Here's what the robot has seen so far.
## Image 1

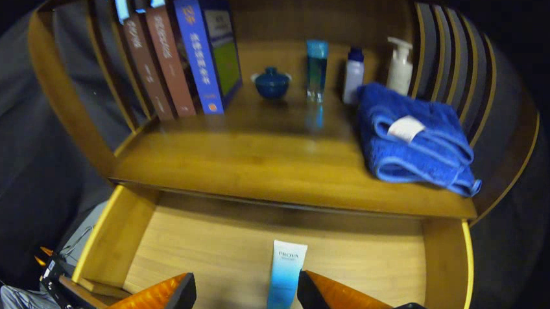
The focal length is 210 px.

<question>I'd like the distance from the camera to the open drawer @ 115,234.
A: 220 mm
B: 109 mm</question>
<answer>A</answer>
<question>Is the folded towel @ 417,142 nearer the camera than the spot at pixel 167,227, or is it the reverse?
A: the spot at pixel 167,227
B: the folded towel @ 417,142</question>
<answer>B</answer>
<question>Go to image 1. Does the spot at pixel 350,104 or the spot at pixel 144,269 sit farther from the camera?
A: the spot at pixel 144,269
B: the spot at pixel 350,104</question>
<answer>B</answer>
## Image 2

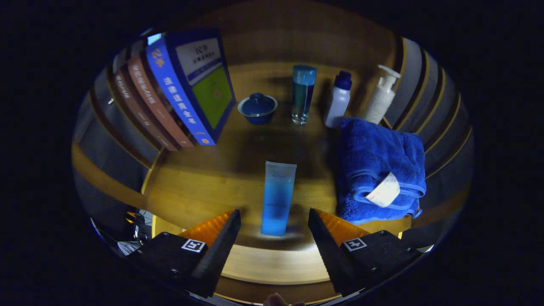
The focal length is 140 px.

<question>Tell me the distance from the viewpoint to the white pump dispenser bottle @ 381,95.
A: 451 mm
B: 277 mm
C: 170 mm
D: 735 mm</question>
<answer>C</answer>
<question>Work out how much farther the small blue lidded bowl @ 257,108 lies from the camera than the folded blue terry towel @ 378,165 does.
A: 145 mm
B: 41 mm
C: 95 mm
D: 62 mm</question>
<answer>C</answer>
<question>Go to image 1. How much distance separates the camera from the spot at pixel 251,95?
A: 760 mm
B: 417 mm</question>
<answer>B</answer>
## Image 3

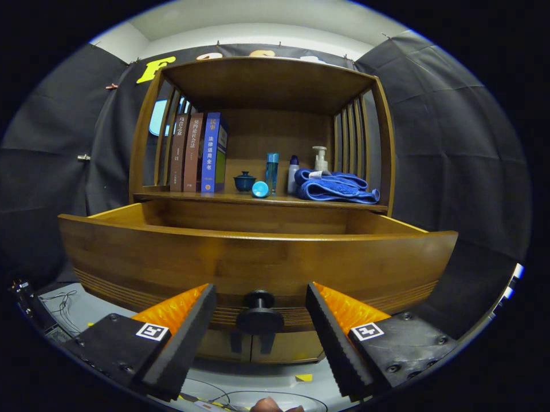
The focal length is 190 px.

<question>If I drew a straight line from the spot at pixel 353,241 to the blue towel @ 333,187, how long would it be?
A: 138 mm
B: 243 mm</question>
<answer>B</answer>
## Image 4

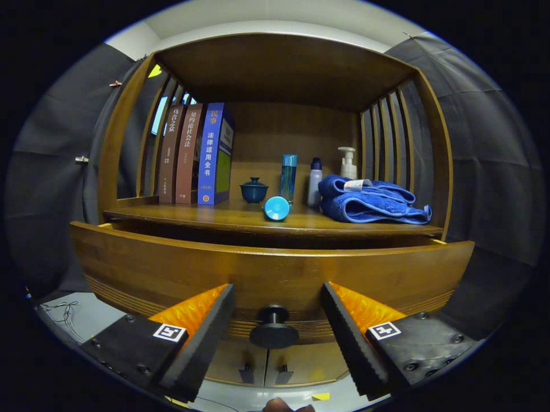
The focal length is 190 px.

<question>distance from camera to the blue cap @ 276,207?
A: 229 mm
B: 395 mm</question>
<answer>A</answer>
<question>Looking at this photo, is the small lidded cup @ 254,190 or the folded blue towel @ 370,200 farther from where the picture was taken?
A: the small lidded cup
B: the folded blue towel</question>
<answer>A</answer>
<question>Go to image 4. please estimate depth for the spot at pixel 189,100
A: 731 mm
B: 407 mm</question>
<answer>B</answer>
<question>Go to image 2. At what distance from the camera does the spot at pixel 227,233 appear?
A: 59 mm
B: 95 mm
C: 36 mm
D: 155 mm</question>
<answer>B</answer>
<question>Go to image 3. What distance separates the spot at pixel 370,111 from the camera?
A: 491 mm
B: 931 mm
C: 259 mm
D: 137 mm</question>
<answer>B</answer>
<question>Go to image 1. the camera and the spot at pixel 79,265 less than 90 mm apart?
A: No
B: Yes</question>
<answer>A</answer>
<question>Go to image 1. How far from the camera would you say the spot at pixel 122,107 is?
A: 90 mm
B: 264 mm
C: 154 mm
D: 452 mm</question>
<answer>B</answer>
